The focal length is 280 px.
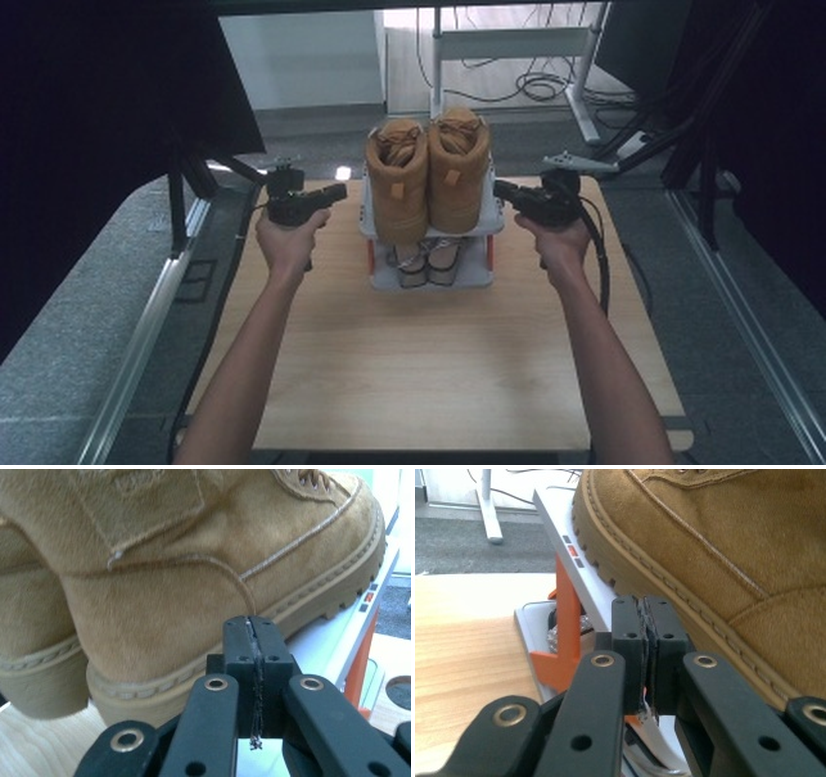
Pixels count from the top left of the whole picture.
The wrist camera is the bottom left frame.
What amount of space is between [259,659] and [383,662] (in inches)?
13.25

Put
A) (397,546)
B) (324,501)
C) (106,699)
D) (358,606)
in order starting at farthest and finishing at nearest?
1. (397,546)
2. (358,606)
3. (324,501)
4. (106,699)

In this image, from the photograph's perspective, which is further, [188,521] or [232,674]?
[188,521]

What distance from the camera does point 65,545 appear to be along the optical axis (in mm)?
98

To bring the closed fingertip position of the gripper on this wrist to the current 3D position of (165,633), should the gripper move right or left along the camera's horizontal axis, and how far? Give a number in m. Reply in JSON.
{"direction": "left", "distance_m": 0.032}

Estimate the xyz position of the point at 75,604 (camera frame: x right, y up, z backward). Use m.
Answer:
(-0.052, 0.007, -0.114)

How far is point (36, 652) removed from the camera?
169 mm

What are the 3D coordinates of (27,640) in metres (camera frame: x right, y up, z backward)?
(-0.101, -0.010, -0.164)

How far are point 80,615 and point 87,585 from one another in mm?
16

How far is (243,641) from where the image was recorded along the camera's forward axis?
8.8cm

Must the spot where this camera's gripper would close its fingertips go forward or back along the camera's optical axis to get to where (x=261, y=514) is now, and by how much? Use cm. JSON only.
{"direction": "forward", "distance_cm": 1.9}

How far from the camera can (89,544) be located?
0.098m

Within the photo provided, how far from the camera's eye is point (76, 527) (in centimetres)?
9.5

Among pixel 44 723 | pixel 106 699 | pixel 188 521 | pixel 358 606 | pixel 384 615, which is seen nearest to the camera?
pixel 188 521

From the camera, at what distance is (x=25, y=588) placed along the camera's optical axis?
15.5cm

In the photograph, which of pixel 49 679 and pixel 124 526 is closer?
pixel 124 526

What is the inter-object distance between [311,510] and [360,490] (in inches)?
2.40

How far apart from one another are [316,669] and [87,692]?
5.64 inches

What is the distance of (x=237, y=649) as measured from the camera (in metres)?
0.084

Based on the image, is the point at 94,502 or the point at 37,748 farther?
the point at 37,748

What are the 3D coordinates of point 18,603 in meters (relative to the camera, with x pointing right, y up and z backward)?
(-0.100, 0.011, -0.156)

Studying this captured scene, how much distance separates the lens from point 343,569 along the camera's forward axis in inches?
6.84

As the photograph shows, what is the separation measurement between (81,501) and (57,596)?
8.6cm

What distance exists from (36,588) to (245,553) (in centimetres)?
11.5

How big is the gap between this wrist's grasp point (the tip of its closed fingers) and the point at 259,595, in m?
0.033

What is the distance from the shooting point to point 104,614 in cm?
11.1

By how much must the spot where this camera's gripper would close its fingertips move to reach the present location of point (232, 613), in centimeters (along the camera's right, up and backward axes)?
(-0.4, 1.1, -1.5)
